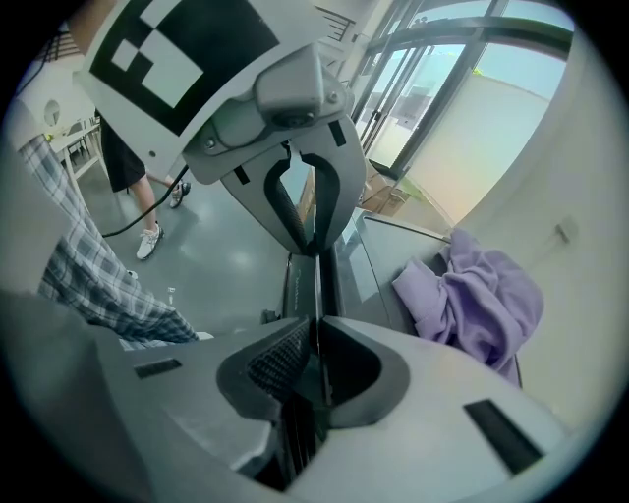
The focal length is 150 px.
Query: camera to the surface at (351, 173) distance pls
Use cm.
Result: 9.4 cm
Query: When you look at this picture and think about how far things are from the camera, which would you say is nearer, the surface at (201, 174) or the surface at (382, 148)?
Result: the surface at (201, 174)
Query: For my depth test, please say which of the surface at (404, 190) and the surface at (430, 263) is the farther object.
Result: the surface at (404, 190)
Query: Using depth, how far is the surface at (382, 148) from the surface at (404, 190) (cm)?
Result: 100.3 cm
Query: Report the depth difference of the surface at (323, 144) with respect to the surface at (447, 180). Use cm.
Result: -80.2 cm
